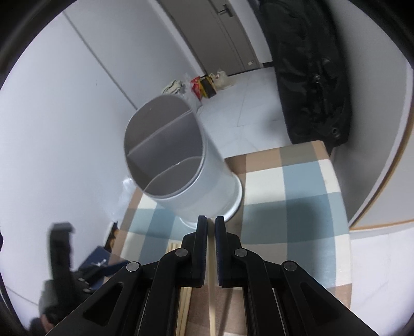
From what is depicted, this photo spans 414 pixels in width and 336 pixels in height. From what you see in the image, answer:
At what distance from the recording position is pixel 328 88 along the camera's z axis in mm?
191

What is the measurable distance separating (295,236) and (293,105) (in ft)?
0.852

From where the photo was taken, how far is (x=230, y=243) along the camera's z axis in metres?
0.084

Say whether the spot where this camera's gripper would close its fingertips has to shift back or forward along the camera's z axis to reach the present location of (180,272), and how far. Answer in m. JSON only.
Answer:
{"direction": "back", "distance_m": 0.063}

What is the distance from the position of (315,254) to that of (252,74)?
217.4 cm

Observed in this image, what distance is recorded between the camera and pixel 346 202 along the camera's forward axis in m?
0.341

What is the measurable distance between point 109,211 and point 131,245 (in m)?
0.851

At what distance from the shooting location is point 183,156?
20.8 cm

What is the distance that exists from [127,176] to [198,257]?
1.183 m

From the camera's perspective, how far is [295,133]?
337 mm

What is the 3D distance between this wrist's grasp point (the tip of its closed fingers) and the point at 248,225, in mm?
100

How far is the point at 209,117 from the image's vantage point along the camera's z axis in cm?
137.6

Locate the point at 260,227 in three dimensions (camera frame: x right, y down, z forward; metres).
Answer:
(0.066, 0.063, 0.202)

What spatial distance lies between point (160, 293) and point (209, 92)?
1929 millimetres

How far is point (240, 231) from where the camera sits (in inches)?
8.38

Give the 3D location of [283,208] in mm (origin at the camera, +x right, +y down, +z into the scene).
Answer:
(98, 39, 202)

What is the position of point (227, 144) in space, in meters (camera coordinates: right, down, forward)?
(0.103, -0.231, 1.026)

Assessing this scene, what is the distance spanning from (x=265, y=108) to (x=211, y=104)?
656 millimetres

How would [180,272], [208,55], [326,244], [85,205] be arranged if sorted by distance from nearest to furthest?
1. [180,272]
2. [326,244]
3. [85,205]
4. [208,55]

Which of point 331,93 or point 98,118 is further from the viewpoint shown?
point 98,118

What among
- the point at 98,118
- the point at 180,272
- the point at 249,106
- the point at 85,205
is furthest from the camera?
the point at 249,106

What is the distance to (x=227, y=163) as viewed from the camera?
1.002 feet

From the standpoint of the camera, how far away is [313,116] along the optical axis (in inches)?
10.17

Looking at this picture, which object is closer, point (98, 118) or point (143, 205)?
point (143, 205)

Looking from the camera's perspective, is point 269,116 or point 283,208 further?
point 269,116

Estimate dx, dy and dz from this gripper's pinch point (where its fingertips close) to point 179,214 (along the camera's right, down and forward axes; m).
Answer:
(-0.042, 0.009, 0.073)

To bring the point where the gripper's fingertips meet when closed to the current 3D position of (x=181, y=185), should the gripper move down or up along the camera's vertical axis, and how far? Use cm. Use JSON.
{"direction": "up", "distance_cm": 3.0}
